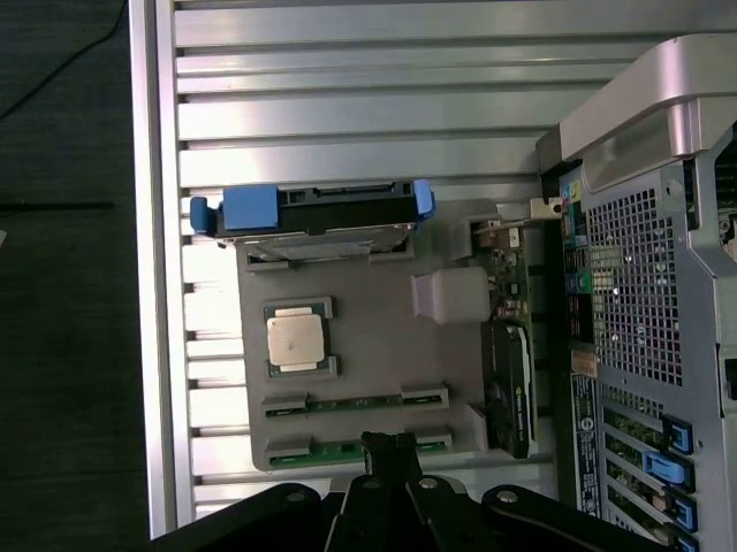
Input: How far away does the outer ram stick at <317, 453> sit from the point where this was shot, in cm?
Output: It's 35.2 centimeters away.
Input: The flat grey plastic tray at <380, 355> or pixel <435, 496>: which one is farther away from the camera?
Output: Farther: the flat grey plastic tray at <380, 355>
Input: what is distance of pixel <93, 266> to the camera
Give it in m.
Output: Close to 1.210 meters.
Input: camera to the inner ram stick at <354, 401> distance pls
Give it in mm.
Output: Roughly 358 millimeters.
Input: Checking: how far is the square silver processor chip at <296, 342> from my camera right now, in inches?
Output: Approximately 13.9 inches.
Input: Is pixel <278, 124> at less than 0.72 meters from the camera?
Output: yes
